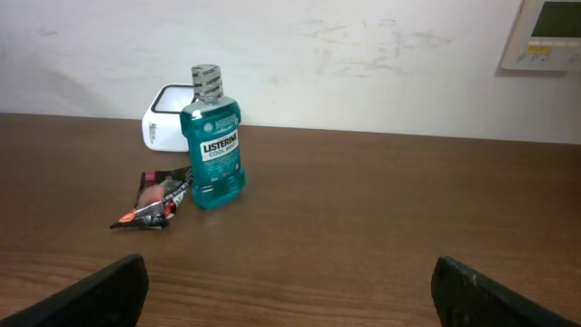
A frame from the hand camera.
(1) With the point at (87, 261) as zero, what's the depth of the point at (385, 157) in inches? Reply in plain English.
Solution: Along the optical axis, the point at (385, 157) lies beyond the point at (87, 261) by 8.5 inches.
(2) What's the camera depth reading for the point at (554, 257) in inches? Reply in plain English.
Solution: The depth of the point at (554, 257) is 12.8 inches.
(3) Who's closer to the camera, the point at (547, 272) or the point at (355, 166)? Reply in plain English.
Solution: Of the point at (547, 272) and the point at (355, 166), the lower depth value goes to the point at (547, 272).
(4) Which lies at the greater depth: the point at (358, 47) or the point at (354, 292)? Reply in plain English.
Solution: Between the point at (358, 47) and the point at (354, 292), the object deeper in the scene is the point at (358, 47).
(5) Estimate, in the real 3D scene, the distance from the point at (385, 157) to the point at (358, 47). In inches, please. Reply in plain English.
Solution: The point at (385, 157) and the point at (358, 47) sit about 8.3 inches from each other.
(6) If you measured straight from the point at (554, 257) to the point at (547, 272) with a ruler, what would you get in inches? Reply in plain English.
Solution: The distance separating the point at (554, 257) and the point at (547, 272) is roughly 1.2 inches.
